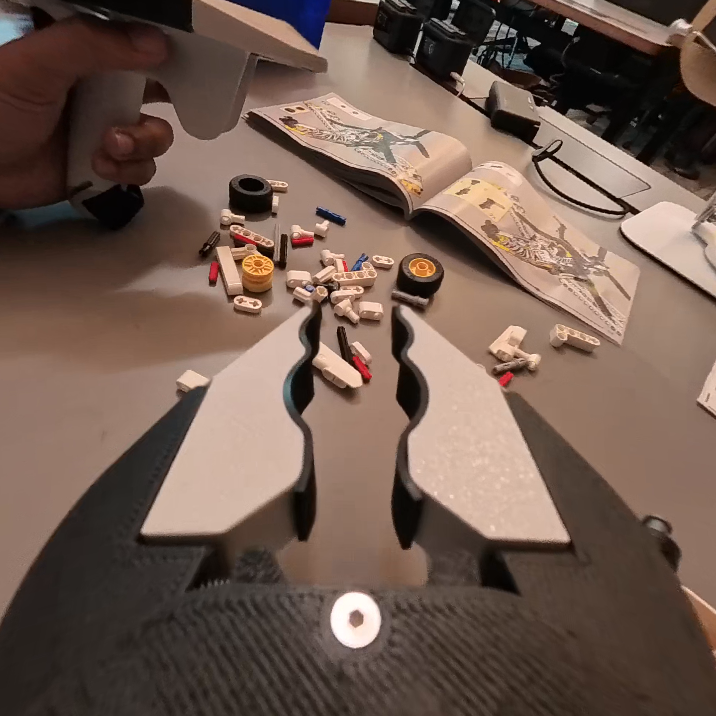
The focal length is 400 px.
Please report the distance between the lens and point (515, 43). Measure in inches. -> 134.9
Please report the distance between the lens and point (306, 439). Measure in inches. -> 3.2
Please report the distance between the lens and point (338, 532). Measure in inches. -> 6.6
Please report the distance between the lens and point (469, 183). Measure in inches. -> 13.3
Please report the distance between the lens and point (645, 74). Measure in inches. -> 59.0
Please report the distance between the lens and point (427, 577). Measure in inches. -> 6.5
